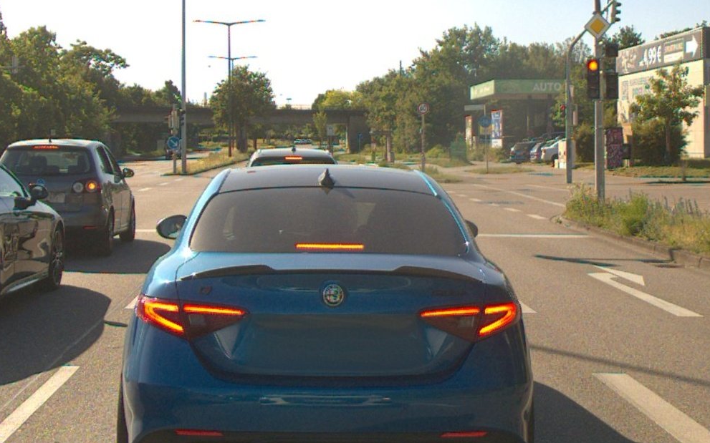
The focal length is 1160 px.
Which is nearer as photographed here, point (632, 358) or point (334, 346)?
point (334, 346)

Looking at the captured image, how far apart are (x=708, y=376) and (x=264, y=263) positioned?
4.51 metres

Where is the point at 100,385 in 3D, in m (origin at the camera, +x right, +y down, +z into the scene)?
(-1.63, 1.00, 7.45)

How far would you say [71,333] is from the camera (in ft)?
31.4

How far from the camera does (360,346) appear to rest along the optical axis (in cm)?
465

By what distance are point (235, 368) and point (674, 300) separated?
859cm

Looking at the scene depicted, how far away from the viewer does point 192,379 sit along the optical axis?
4.55m

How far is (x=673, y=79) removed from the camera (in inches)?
2100

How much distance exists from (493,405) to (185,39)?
190 ft

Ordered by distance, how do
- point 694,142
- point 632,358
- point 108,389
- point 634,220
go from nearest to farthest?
point 108,389 → point 632,358 → point 634,220 → point 694,142

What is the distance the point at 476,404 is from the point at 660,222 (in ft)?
52.0

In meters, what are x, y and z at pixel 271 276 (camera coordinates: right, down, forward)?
(-0.33, 0.21, 4.58)

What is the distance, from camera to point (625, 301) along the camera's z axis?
12.1 m

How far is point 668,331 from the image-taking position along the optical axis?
10.2 m

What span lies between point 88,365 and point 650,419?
382 cm

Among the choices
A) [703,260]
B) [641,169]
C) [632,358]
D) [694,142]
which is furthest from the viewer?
[694,142]

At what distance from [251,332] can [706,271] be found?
11.8 metres

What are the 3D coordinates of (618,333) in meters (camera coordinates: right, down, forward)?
(2.24, 0.90, 9.95)

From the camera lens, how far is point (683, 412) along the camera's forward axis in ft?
22.9

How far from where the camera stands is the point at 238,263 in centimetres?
474

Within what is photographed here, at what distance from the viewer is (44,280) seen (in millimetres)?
12044

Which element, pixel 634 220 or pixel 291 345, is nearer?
pixel 291 345
